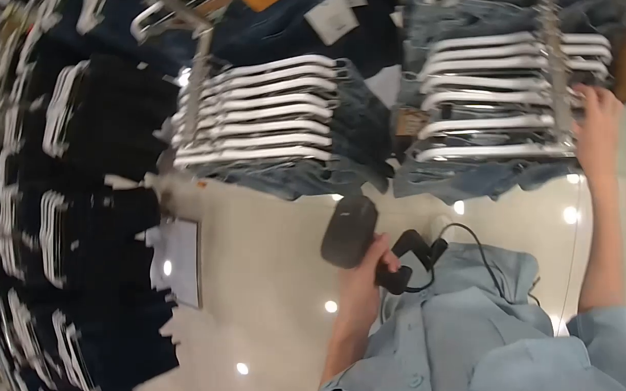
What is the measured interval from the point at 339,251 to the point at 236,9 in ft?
1.507

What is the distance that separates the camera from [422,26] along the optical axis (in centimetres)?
39.5

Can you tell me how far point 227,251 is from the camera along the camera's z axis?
1962 millimetres

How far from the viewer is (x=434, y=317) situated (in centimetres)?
33.8

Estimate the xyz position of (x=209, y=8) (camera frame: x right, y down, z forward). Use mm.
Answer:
(-209, -328, 482)

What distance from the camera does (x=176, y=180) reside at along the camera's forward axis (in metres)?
2.165

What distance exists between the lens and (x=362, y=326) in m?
0.398

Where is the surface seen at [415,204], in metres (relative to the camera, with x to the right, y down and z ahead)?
(0.517, 0.048, 1.548)

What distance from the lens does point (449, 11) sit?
1.192ft

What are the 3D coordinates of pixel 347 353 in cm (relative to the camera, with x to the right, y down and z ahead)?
(3.9, 22.1, 40.3)

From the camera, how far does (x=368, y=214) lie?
0.392m

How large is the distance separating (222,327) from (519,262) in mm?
1978

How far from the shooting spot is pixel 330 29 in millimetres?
585

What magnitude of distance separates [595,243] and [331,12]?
61.5 cm

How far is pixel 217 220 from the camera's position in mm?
1940
